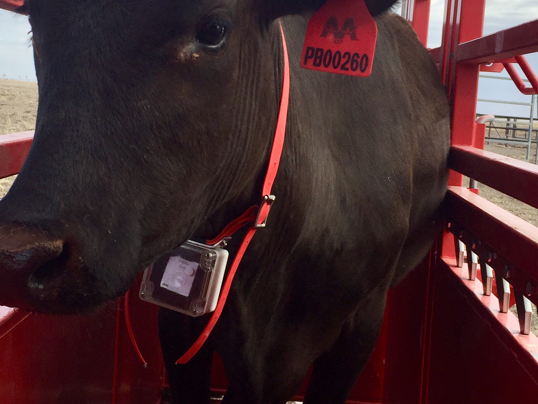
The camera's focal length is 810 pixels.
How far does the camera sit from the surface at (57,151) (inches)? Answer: approximately 23.3 in
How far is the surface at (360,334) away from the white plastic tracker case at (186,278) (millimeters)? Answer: approximately 316 mm
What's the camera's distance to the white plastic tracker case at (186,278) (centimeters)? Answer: approximately 74.7 cm
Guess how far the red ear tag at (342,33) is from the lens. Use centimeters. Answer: approximately 77.8 cm
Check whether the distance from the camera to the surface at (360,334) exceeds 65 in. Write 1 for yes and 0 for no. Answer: 0
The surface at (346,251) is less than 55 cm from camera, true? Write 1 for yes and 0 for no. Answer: 0
